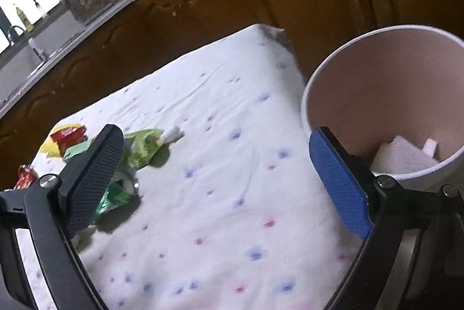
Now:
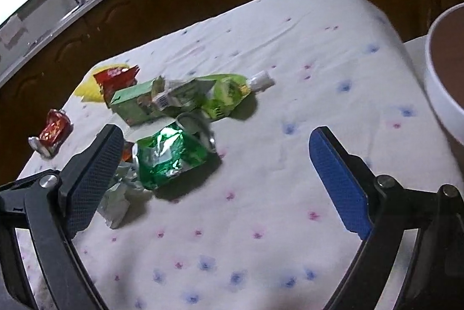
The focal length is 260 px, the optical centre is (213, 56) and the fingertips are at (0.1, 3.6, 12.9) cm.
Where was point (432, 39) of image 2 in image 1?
[314, 84]
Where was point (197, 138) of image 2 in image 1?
[119, 185]
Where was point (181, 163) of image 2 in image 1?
[108, 203]
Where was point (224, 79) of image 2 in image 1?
[146, 134]
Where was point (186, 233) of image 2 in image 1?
[117, 255]
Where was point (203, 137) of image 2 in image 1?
[127, 183]
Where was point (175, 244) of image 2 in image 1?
[110, 264]
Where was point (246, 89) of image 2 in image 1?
[160, 142]
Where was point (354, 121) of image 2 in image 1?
[238, 165]
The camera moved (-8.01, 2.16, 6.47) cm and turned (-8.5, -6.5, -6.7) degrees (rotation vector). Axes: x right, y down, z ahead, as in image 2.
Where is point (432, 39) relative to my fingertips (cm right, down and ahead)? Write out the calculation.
Match in image 1: (314, 84)
Lens distortion: too large to triangulate
Depth ~ 19.0 cm
Right of the camera ~ 21.9 cm
Down from the camera ~ -1.7 cm
From the fingertips = (right, down, depth) - fingertips = (21.9, -1.7, 19.0) - (0.1, 3.6, 12.9) = (21.8, -5.3, 6.1) cm
Between the fingers? no
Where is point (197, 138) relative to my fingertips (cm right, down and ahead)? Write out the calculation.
Match in image 1: (119, 185)
Lens distortion: too large to triangulate
Depth ~ 23.2 cm
Right of the camera ~ -1.5 cm
Down from the camera ~ 7.6 cm
From the fingertips = (right, down, depth) - fingertips = (-1.5, 7.6, 23.2) - (0.1, 3.6, 12.9) = (-1.6, 4.0, 10.3) cm
Between the fingers? no
